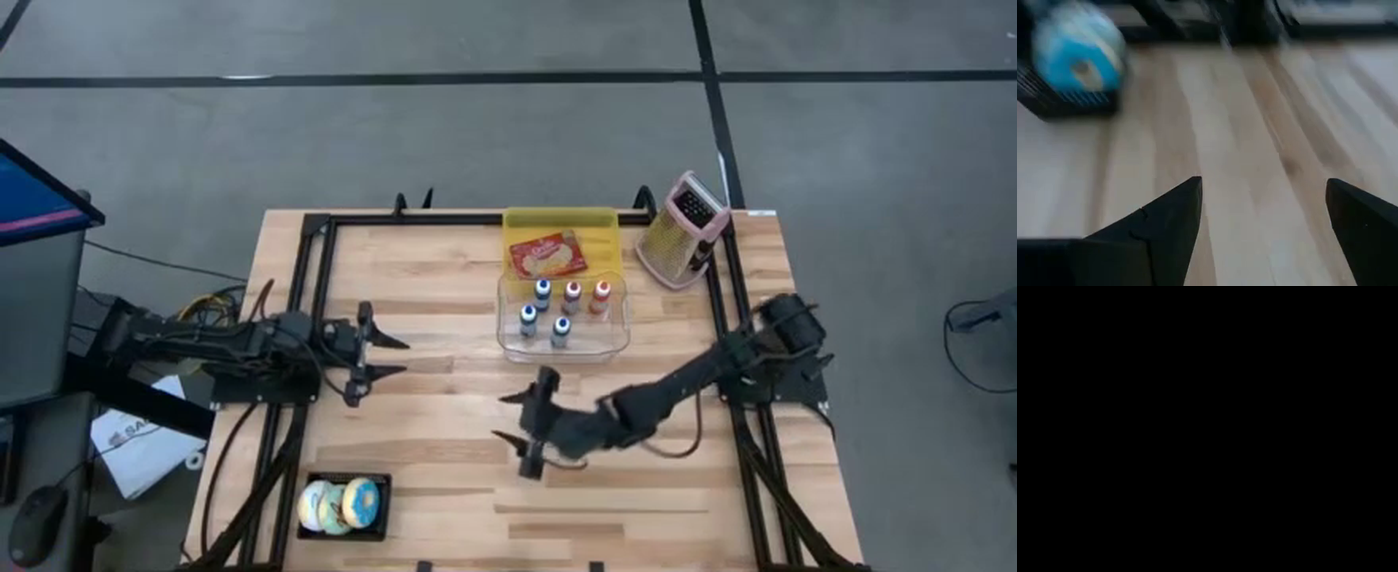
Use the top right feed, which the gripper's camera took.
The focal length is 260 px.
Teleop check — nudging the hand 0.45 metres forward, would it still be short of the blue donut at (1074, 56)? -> no
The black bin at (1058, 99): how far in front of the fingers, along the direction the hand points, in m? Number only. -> 0.164
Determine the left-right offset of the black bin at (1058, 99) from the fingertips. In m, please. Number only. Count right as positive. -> -0.198
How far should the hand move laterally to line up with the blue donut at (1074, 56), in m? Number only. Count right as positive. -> -0.192
